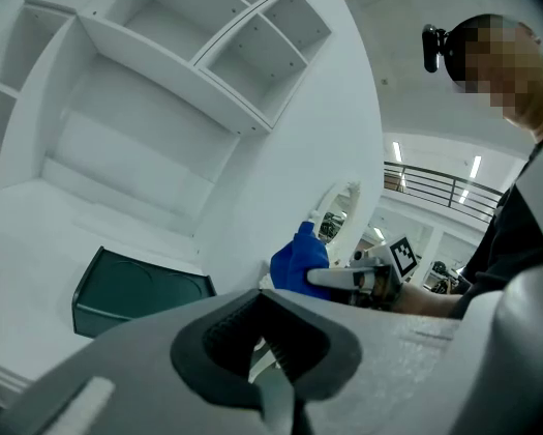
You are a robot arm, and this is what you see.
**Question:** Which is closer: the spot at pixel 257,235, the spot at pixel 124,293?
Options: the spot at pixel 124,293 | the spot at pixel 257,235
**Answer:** the spot at pixel 124,293

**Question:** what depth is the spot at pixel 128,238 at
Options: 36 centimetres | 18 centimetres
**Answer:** 36 centimetres

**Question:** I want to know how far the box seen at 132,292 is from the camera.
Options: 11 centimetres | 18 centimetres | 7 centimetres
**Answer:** 18 centimetres

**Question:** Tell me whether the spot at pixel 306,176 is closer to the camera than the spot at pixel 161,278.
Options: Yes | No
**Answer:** No

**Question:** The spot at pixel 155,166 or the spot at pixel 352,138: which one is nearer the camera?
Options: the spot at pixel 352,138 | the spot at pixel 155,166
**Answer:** the spot at pixel 155,166

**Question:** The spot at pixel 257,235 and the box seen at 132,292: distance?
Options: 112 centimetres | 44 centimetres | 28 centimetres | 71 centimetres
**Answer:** 71 centimetres

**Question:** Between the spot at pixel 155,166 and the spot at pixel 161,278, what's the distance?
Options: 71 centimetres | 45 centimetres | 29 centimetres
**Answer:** 45 centimetres

